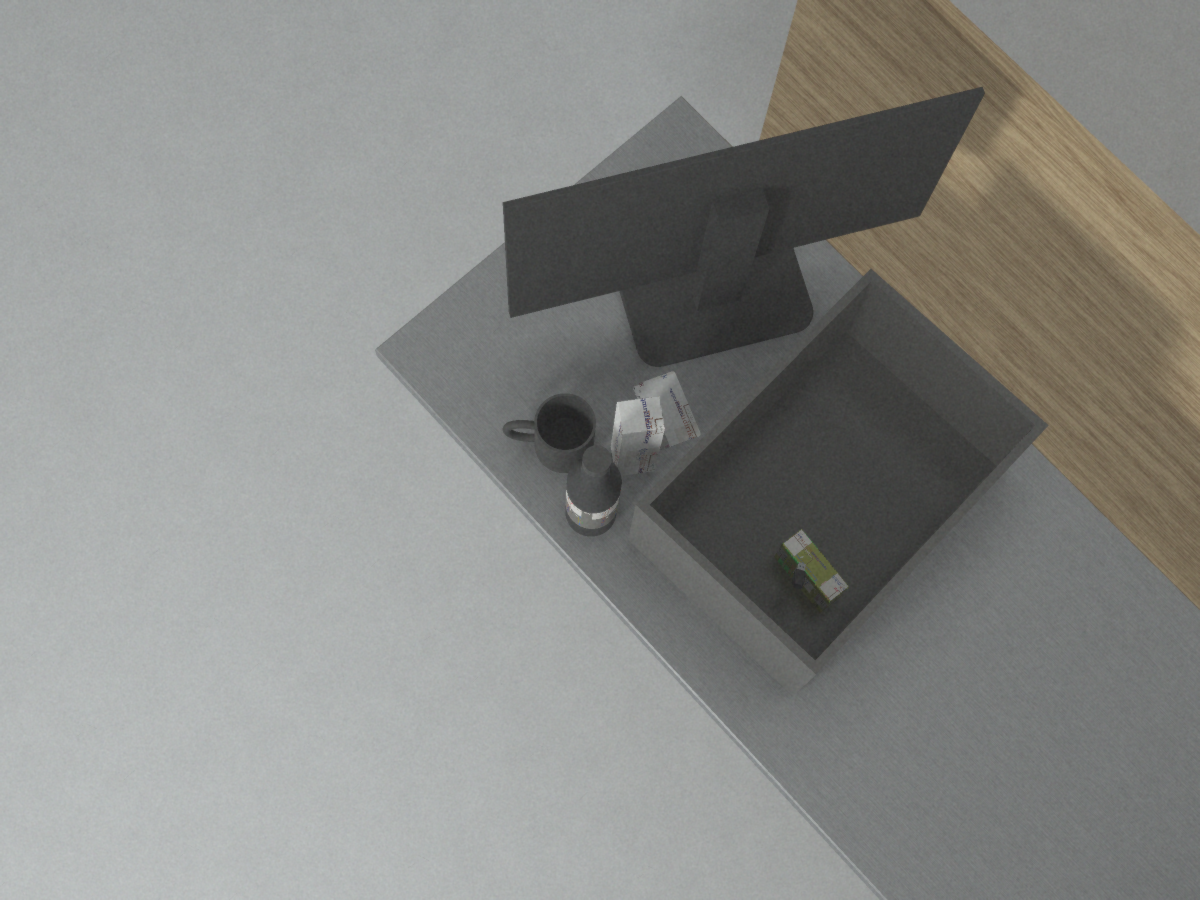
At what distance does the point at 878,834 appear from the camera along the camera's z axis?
74.55 inches

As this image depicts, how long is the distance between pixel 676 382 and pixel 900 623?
386 mm

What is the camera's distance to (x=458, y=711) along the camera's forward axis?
99.41 inches

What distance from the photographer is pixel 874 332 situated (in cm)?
198.9

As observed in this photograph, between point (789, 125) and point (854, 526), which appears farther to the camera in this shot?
point (789, 125)

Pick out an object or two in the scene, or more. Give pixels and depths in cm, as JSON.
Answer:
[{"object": "card", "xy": [672, 408], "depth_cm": 201.9}, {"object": "monitor", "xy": [725, 220], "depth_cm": 178.6}]

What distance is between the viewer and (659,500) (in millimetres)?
1851

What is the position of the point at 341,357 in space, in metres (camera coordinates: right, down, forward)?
(-0.406, -0.145, 2.668)

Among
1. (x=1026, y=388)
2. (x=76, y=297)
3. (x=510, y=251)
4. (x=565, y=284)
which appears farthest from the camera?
(x=76, y=297)

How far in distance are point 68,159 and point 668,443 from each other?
128.0 centimetres

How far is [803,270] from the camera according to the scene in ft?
6.803

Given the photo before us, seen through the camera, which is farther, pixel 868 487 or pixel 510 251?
pixel 868 487

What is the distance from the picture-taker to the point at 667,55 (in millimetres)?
2830

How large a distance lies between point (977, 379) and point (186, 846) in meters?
1.341

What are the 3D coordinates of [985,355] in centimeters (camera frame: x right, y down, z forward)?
(56.8, -13.9, 250.3)

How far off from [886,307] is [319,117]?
122.8 centimetres

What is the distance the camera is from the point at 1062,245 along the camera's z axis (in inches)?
83.25

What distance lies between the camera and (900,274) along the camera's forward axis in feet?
8.337
